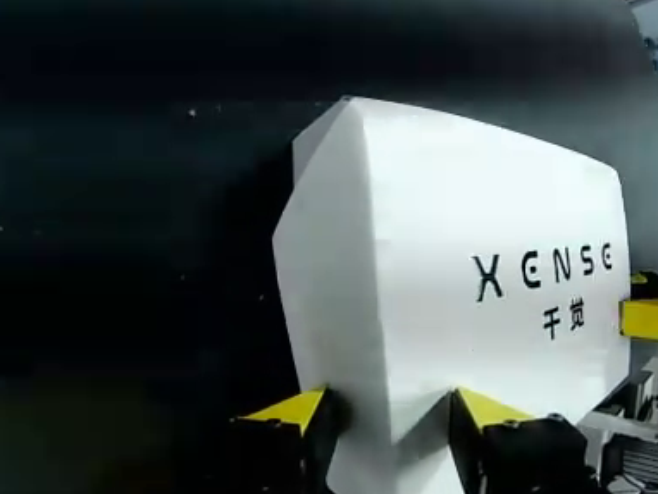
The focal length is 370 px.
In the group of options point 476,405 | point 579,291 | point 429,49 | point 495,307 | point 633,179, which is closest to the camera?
point 476,405

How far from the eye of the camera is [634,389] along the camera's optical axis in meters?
1.294

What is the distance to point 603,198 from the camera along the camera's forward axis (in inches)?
6.20

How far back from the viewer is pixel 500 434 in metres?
0.069

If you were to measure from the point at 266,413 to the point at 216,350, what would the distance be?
0.035 meters

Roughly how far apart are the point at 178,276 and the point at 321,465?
73 mm

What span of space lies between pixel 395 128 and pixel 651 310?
173 mm

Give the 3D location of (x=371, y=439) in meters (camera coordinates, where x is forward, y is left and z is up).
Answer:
(0.098, -0.011, -0.058)

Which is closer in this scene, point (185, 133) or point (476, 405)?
point (476, 405)

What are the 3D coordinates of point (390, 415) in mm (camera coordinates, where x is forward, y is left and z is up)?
(92, -16, -47)

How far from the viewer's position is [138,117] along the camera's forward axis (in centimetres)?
10.9

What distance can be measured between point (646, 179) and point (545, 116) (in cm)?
25.3

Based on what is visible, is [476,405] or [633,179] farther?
[633,179]

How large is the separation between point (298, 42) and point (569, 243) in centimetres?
14.6

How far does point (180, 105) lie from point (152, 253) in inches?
2.03

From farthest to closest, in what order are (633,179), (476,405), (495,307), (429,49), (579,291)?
(633,179) → (429,49) → (579,291) → (495,307) → (476,405)

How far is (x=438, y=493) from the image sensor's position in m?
0.097

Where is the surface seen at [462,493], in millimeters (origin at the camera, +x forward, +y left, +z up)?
(101, -44, -88)

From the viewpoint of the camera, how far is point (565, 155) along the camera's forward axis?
14.1cm

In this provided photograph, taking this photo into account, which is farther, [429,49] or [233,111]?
[429,49]

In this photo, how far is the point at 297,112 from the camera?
0.133m

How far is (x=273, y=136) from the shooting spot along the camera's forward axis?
5.09 inches

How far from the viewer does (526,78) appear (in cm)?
20.1
